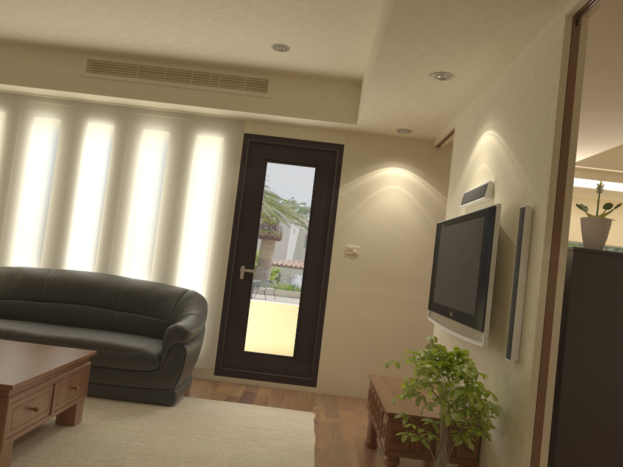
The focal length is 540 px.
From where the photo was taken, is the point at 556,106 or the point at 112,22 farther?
the point at 112,22

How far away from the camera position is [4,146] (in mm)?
5394

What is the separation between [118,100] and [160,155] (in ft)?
2.14

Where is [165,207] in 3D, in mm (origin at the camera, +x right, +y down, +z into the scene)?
(-1446, -257, 5353)

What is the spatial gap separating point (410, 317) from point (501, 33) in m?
3.06

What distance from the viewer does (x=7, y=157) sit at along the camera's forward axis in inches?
212

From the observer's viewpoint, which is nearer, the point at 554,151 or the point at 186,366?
the point at 554,151

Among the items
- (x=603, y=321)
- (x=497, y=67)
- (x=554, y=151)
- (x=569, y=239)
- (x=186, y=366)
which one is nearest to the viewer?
(x=554, y=151)

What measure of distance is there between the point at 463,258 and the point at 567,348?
85 cm

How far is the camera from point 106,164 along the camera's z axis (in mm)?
5378

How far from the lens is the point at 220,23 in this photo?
4142 mm

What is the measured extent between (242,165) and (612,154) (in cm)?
390

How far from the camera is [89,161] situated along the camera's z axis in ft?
17.7

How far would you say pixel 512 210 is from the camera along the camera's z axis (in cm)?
292

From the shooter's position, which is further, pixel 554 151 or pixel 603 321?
pixel 603 321

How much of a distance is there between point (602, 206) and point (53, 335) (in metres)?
6.50

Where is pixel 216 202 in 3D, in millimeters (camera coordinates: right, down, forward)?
(-945, -305, 5354)

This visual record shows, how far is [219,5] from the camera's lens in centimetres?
384

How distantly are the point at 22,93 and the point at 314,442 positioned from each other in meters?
4.39

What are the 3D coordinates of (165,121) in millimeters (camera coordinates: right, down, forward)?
(-1464, -1123, 5396)

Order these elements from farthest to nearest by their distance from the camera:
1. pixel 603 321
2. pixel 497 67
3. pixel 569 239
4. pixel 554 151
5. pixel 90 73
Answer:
pixel 569 239
pixel 90 73
pixel 497 67
pixel 603 321
pixel 554 151

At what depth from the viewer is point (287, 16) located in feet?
12.8

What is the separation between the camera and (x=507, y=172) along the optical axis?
3.08 metres
